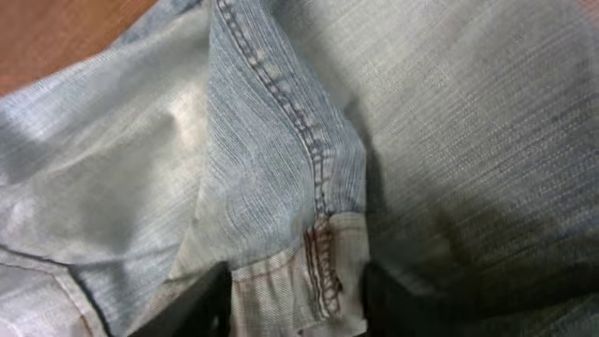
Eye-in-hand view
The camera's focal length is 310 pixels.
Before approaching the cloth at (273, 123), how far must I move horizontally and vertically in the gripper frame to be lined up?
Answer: 9 mm to the left and 38 mm up
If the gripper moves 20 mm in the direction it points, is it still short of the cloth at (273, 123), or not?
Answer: yes
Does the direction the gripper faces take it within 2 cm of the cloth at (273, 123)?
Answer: no
